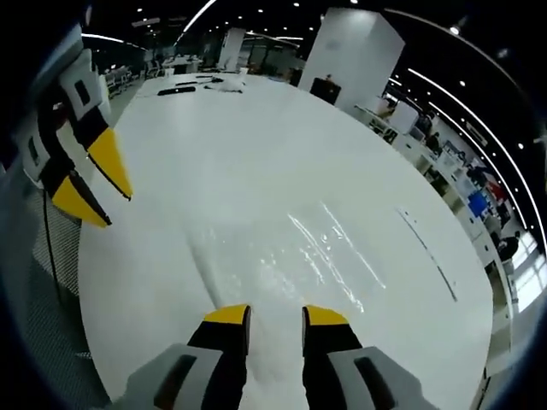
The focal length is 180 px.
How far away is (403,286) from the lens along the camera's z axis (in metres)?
0.22

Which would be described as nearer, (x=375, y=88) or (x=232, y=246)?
(x=232, y=246)

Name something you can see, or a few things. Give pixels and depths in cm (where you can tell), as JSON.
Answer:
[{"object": "clear resealable bag", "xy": [283, 247]}, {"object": "white table", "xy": [256, 137], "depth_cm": 37.8}]

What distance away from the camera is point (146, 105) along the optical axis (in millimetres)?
406

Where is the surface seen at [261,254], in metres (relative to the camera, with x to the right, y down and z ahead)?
(-0.015, 0.041, 0.200)

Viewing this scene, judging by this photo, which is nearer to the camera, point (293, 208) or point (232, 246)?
point (232, 246)

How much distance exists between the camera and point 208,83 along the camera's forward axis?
707 mm

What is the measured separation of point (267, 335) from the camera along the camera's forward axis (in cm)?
14.5

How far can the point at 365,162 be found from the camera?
0.47 metres

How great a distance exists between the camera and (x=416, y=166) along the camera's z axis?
1.63 metres

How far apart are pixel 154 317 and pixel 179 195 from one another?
15.9 centimetres

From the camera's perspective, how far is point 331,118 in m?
0.71

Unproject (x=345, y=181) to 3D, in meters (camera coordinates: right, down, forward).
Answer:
(0.151, -0.077, 0.356)

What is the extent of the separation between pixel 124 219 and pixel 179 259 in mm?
100

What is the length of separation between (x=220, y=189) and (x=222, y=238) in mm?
82

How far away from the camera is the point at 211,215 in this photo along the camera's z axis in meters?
0.21

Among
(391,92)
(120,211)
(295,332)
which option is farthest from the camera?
(391,92)

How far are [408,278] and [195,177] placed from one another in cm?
38.7
